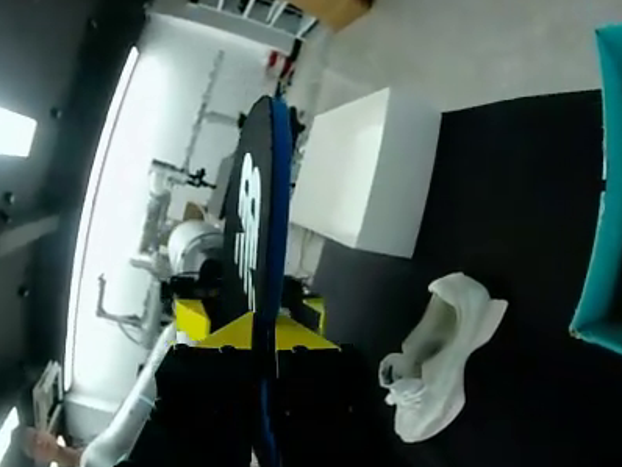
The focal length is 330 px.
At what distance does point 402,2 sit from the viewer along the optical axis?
87.23 inches

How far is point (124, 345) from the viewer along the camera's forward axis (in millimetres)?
4746

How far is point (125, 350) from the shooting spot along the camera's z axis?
4.767 metres

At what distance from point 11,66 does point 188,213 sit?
307.1 centimetres

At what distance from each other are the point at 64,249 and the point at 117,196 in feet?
4.317

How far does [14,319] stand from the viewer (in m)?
3.547

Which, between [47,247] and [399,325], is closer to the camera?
[399,325]

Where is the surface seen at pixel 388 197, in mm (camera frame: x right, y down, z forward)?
(142, -63, 591)

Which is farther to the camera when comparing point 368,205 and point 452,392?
point 368,205

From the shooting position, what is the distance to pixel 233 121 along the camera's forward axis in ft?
12.880

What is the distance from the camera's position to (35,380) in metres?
3.740

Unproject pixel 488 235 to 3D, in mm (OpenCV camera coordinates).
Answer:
(288, 10, 482)

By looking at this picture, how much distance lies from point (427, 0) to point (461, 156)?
213.1 centimetres

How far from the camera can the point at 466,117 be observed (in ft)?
1.837

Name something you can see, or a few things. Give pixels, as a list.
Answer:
- shoebox [607, 217]
- insole [255, 205]

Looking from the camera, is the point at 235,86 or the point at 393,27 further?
the point at 235,86

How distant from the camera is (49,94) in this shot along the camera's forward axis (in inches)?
121.22

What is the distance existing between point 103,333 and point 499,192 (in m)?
5.844
